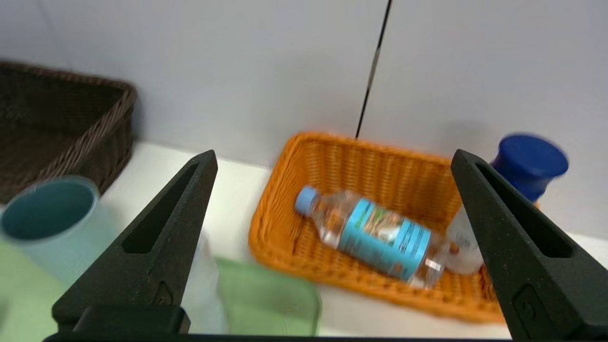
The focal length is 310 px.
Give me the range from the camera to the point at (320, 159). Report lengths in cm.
41.2
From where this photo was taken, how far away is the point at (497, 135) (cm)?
35.2
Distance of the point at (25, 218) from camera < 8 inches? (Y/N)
N
